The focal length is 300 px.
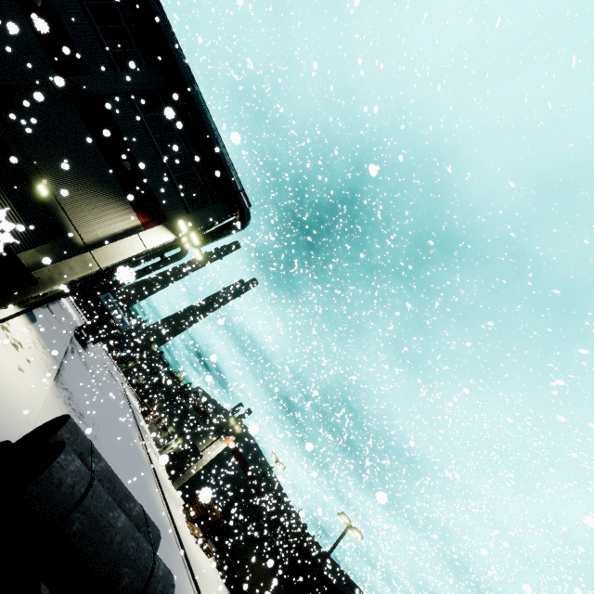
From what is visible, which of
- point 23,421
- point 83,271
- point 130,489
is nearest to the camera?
point 23,421

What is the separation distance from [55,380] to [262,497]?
119 ft

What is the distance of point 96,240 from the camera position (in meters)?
15.8

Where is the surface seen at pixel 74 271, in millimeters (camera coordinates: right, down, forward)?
(-11332, -1301, 15141)

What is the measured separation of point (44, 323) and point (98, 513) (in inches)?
1107

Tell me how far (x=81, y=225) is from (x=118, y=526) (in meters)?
16.5

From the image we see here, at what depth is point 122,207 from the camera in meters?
16.5

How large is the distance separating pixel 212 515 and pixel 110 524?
35640mm

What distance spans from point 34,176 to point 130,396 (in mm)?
53925

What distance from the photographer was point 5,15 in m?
13.8

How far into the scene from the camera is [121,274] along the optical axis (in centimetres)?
301

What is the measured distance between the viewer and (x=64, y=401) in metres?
17.5

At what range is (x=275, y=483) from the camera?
44.2 meters

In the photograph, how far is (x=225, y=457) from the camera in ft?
131

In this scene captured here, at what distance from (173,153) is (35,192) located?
7.30 metres

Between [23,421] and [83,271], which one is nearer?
[23,421]

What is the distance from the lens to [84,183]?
50.9 ft

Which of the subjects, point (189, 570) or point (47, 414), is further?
point (189, 570)

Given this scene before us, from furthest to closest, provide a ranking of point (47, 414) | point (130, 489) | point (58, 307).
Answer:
point (58, 307) → point (130, 489) → point (47, 414)

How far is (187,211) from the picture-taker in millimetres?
18469

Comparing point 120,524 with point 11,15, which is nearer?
point 120,524

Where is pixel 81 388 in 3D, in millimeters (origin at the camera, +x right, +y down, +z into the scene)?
(-17279, 7320, 23781)

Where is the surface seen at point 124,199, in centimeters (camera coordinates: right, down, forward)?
(-959, -546, 1655)
